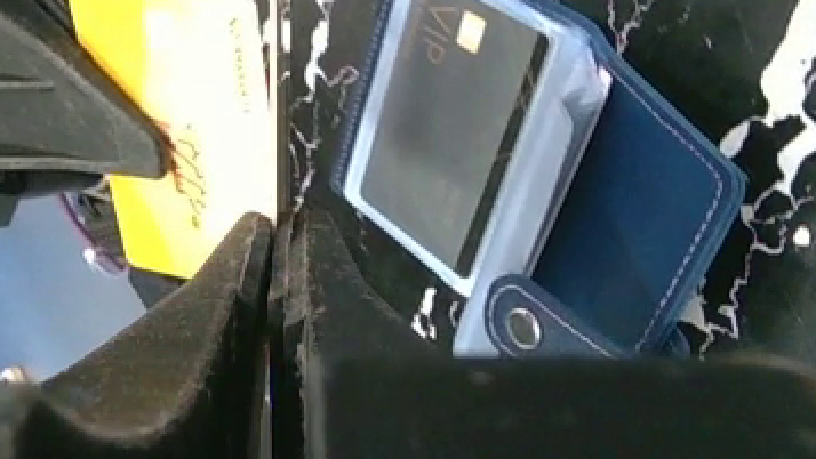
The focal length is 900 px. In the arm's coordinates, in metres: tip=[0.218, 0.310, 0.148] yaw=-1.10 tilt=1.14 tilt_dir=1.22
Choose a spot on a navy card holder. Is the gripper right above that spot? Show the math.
Navy card holder: pixel (652, 202)
Spot straight below the gripper: (661, 157)
Gap right in the picture: about -0.002 m
Gap up in the picture: about -0.011 m
Picture right, in the arm's axes = (cos(yaw), sin(yaw)) = (cos(-1.10), sin(-1.10)) = (0.454, -0.891)
Picture up, in the arm's axes = (-sin(yaw), cos(yaw)) = (0.891, 0.454)
Move = gap right * picture right + gap up * picture up = -0.002 * (0.454, -0.891) + (-0.011) * (0.891, 0.454) = (-0.011, -0.003) m
New position = tip + move = (0.218, 0.310) + (-0.011, -0.003) = (0.207, 0.307) m
Distance to move = sqrt((-0.011)^2 + (-0.003)^2) = 0.011 m
Lined up (within 0.02 m)? 0.011 < 0.02, so yes
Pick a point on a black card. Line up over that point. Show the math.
Black card: pixel (465, 71)
Spot straight below the gripper: (661, 157)
Gap right in the picture: about -0.074 m
Gap up in the picture: about 0.014 m
Picture right, in the arm's axes = (cos(yaw), sin(yaw)) = (cos(-1.10), sin(-1.10)) = (0.454, -0.891)
Picture up, in the arm's axes = (-sin(yaw), cos(yaw)) = (0.891, 0.454)
Move = gap right * picture right + gap up * picture up = -0.074 * (0.454, -0.891) + 0.014 * (0.891, 0.454) = (-0.021, 0.072) m
New position = tip + move = (0.218, 0.310) + (-0.021, 0.072) = (0.197, 0.382) m
Distance to move = sqrt((-0.021)^2 + 0.072^2) = 0.075 m
Lined up before moving (within 0.02 m)? 0.075 >= 0.02, so no
